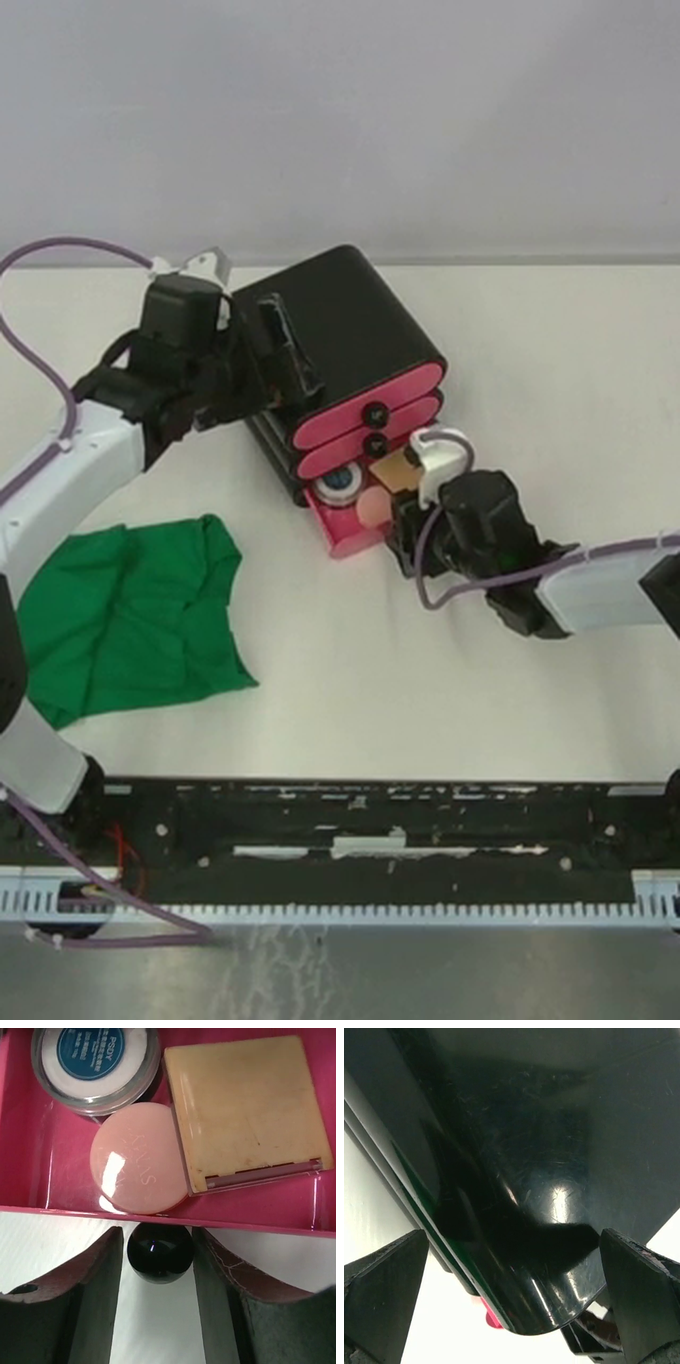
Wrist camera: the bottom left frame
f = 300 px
Does the pink round puff at (140, 1157) stretch wider than 0.1 metres?
No.
What's the camera's distance to the black knob at (160, 1255), in m? Reply in plain English.
It's 0.122 metres away.
Looking at this photo, what's the depth of the round white-rimmed compact at (91, 1056), in m? Reply in plain English.
The round white-rimmed compact at (91, 1056) sits about 0.132 metres away.
What's the straight distance from the round white-rimmed compact at (91, 1056) over to the black knob at (160, 1255), in m? Reply in plain English.
Straight line: 0.091 metres.
Looking at this photo, what's the depth of the pink round puff at (140, 1157), in m? Reply in plain English.
I'd estimate 0.131 metres.
